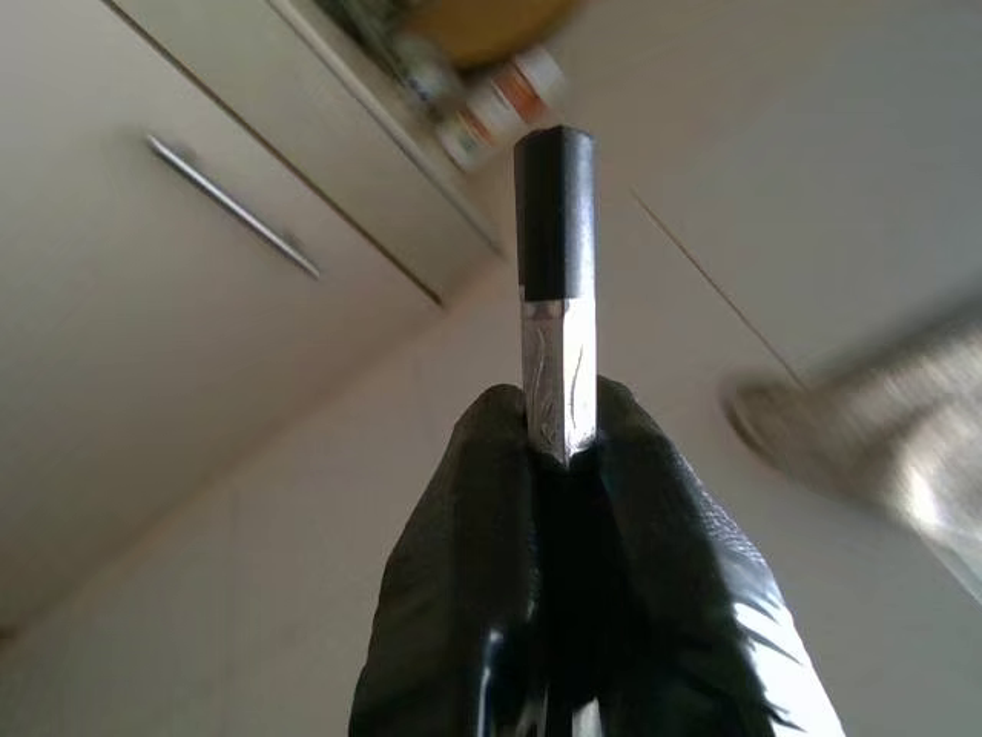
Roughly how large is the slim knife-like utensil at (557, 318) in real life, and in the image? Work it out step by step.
Actual size ≈ 3.9 cm
Endpoints: (553, 128), (561, 464)
Apparent size = √((561 - 553)² + (464 - 128)²) = 336 px
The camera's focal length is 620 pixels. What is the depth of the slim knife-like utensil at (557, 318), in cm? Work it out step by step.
Distance = focal length · actual size / apparent size = 620 · 3.9 / 336 = 7.2 cm
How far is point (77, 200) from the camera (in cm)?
46.2
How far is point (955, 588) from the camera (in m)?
0.28
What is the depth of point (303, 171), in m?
0.48
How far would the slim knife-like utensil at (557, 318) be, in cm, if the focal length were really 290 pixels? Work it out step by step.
Distance = focal length · actual size / apparent size = 290 · 3.9 / 336 = 3.4 cm
